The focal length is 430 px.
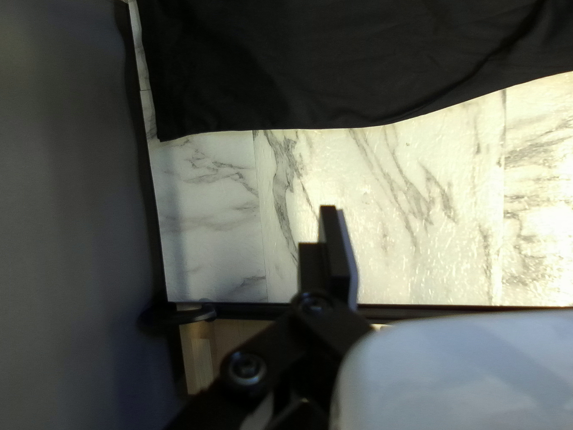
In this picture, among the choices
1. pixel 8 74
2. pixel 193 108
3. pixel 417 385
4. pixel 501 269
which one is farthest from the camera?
pixel 193 108

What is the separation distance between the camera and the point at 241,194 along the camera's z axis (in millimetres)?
591

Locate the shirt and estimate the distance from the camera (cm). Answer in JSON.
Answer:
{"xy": [376, 60], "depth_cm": 52.3}

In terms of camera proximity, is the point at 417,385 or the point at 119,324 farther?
the point at 119,324

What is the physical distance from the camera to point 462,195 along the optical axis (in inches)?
20.82

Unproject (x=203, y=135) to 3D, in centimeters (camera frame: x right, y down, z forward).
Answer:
(-11.2, -10.8, 58.7)

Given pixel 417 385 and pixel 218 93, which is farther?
pixel 218 93

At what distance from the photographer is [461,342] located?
0.072 m

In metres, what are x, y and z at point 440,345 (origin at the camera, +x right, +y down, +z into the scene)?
(0.026, 0.022, 0.072)

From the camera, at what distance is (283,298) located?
0.607 metres

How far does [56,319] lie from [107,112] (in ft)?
0.877

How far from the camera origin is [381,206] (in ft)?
1.814

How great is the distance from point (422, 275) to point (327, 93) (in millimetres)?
262

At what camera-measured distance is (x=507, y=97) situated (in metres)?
0.498

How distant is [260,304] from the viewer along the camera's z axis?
61.6 centimetres

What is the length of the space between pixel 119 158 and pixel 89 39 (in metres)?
0.151

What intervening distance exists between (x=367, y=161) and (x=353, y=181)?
0.031 m

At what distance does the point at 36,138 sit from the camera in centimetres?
45.7
